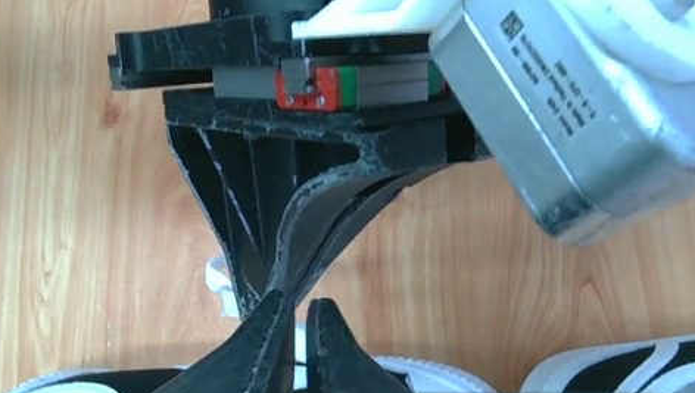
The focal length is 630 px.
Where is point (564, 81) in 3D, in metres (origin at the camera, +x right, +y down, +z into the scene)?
(0.031, -0.016, 0.093)

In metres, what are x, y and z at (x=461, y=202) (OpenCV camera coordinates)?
(0.061, 0.004, 0.345)

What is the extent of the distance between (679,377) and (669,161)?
186 millimetres

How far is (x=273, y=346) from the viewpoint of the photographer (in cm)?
10.7

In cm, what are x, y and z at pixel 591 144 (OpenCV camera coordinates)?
(3.4, -0.7, 9.0)

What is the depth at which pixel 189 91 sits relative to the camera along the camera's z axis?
7.12 inches

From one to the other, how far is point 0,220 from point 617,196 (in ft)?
1.20

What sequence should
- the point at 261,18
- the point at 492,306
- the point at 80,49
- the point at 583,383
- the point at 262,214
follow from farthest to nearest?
the point at 80,49, the point at 492,306, the point at 583,383, the point at 262,214, the point at 261,18

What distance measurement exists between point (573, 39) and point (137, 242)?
306mm

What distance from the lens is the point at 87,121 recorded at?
0.38 m

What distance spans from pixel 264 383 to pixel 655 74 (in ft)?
0.23

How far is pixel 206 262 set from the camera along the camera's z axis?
34.4cm

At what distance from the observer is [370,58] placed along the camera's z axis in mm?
128

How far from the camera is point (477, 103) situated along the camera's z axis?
0.342 feet

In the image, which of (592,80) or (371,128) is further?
(371,128)

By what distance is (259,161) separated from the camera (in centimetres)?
18.5

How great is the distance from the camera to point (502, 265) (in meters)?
0.33

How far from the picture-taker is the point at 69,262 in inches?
13.85

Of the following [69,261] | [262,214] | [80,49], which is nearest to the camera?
[262,214]

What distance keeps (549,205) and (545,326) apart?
0.24 m

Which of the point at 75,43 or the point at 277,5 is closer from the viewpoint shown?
the point at 277,5

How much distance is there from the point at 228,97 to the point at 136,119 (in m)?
0.24

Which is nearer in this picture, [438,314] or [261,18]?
[261,18]
